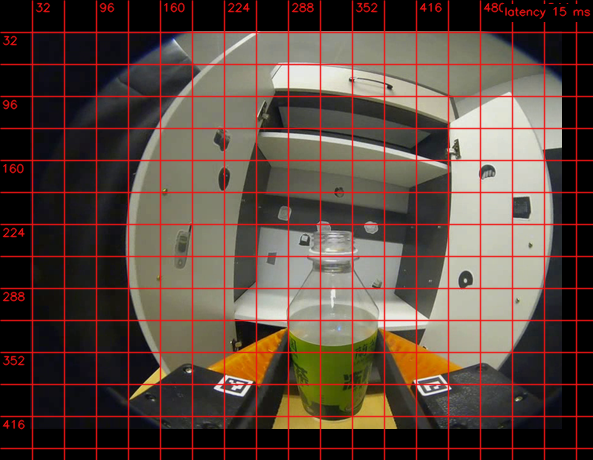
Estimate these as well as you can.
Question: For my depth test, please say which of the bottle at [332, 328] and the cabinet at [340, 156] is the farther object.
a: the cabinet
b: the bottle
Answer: a

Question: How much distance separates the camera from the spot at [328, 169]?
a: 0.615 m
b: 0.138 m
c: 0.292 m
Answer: a

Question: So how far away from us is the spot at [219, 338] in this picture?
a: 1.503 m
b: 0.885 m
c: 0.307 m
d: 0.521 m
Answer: c

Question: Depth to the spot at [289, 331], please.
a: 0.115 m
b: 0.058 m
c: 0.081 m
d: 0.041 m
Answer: a

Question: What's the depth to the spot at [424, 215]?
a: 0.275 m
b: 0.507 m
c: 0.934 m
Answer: b

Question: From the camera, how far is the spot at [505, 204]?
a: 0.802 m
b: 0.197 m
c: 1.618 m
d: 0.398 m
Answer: b

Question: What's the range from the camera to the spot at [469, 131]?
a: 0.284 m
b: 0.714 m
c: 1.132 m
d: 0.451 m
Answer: a

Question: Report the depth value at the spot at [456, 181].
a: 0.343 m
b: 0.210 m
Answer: a

